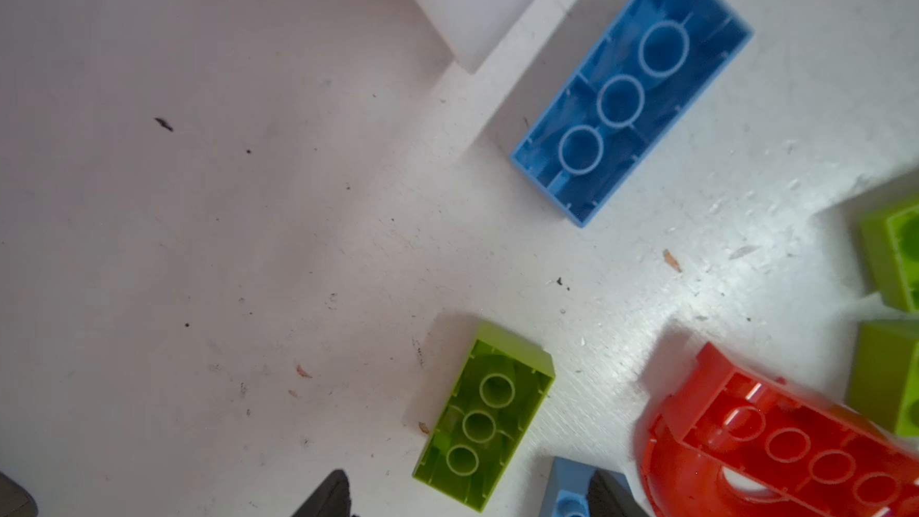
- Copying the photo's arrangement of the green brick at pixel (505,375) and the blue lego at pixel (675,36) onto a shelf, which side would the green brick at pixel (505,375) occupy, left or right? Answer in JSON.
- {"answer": "left"}
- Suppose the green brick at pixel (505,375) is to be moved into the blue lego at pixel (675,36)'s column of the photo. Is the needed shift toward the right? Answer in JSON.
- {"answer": "yes"}
